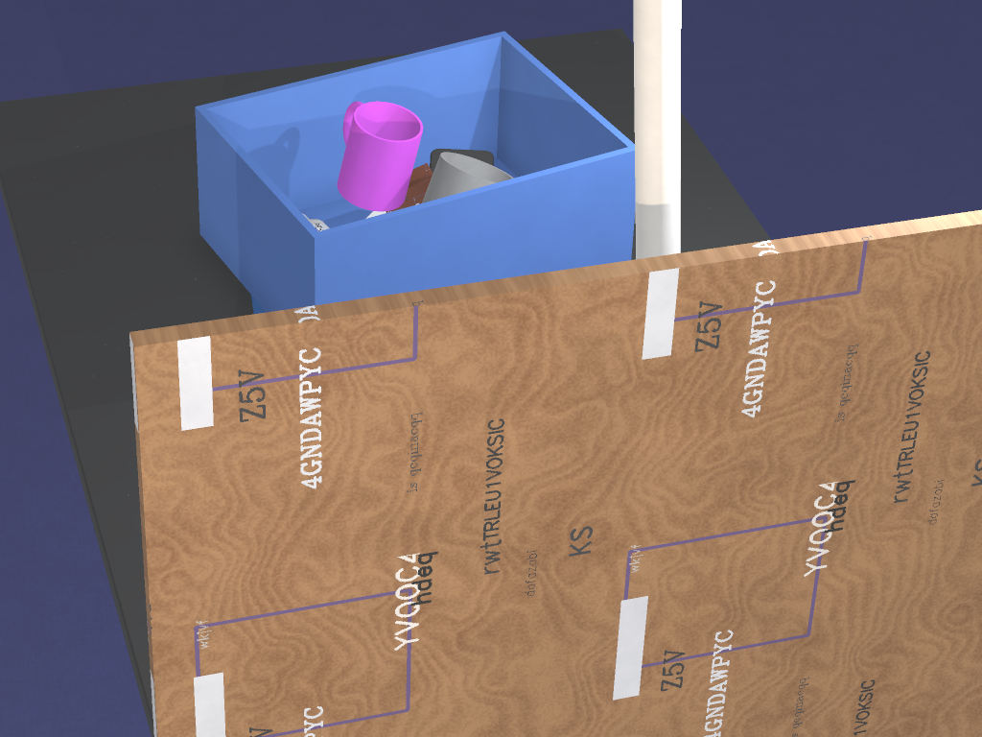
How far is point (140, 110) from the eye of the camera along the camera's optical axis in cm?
314.3

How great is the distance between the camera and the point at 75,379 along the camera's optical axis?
8.811ft

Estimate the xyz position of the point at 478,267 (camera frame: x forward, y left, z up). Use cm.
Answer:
(274.8, 1.4, 11.0)

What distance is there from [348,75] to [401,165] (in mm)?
164

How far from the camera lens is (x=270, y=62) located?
14.836 ft

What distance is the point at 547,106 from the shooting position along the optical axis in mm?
2920

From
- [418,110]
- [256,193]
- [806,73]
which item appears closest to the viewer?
[256,193]

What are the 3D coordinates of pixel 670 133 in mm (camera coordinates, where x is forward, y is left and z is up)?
(2199, -157, 205)

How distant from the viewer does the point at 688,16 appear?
4.717 m

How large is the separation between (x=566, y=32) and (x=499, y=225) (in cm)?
198.2

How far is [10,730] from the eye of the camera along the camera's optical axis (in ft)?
10.299

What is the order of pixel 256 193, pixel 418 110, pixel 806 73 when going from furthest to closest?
pixel 806 73
pixel 418 110
pixel 256 193

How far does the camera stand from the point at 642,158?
2.218 meters

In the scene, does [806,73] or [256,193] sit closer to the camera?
[256,193]

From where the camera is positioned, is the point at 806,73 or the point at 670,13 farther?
the point at 806,73

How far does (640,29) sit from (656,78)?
47mm

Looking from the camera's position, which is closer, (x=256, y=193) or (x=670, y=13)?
(x=670, y=13)

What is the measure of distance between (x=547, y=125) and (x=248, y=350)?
1057 mm

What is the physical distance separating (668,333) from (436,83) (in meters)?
0.977

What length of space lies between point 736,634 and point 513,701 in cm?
21.3

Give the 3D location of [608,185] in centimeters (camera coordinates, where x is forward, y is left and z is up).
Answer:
(278.1, -13.0, 20.2)

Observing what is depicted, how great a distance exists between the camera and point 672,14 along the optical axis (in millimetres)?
2125

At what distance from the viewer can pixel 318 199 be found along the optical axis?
116.74 inches
